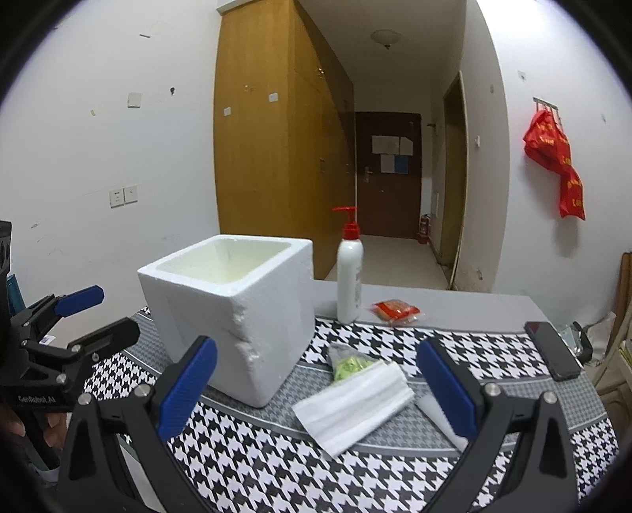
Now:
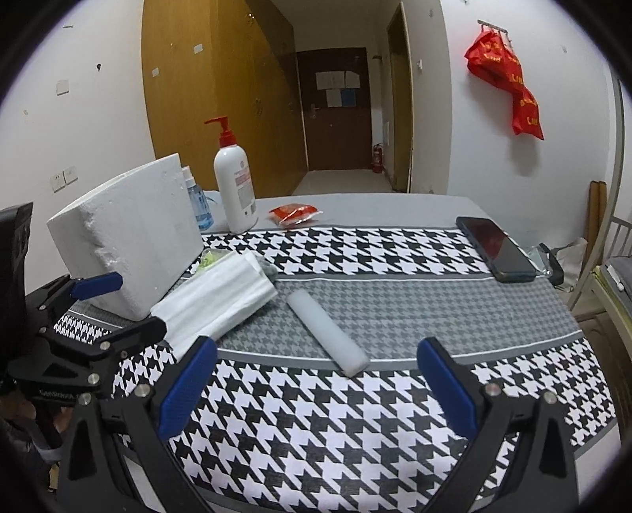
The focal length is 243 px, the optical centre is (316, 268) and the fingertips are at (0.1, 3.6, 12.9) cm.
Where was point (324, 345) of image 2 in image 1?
[451, 439]
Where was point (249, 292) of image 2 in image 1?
[395, 400]
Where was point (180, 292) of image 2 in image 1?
[328, 394]
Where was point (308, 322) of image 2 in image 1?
[437, 422]
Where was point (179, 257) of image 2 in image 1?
[299, 346]
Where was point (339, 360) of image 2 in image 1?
[463, 449]
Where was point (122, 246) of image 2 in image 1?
[264, 341]
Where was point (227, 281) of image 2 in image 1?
[380, 390]
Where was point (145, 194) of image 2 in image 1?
[285, 285]
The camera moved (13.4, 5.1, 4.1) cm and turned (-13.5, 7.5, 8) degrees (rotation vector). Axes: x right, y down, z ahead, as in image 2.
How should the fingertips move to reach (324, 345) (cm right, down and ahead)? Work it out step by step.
Same point in image 1: (451, 439)
Lens distortion: too large to triangulate
Depth ≈ 19.5 cm
Right of the camera ≈ 0.6 cm
Down from the camera ≈ 6.4 cm
From the fingertips = (right, down, depth) - fingertips = (0.6, 6.4, 19.5) - (0.1, 3.6, 12.9) = (0.5, 2.8, 6.6) cm
Between the fingers? no
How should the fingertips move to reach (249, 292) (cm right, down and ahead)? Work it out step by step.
Same point in image 1: (395, 400)
Lens distortion: too large to triangulate
Depth ≈ 22.1 cm
Right of the camera ≈ -6.3 cm
Down from the camera ≈ 2.3 cm
From the fingertips = (right, down, depth) - fingertips = (-6.3, 2.3, 22.1) - (0.1, 3.6, 12.9) = (-6.4, -1.3, 9.2) cm
Between the fingers? no
